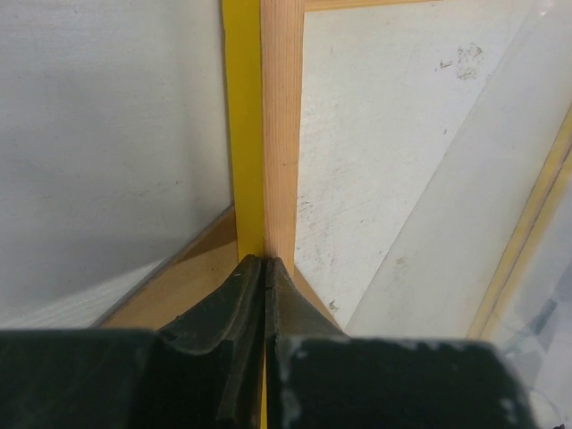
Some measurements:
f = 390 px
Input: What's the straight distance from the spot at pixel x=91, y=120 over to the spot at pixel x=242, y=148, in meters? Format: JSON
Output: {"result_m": 0.047}
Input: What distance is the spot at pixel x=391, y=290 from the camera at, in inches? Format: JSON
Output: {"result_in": 11.2}
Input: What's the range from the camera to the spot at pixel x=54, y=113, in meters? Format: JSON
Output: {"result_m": 0.101}
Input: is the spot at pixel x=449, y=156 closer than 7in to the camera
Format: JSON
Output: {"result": false}
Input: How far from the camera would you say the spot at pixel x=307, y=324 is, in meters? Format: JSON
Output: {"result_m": 0.081}
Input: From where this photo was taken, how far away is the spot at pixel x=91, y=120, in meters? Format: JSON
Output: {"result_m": 0.108}
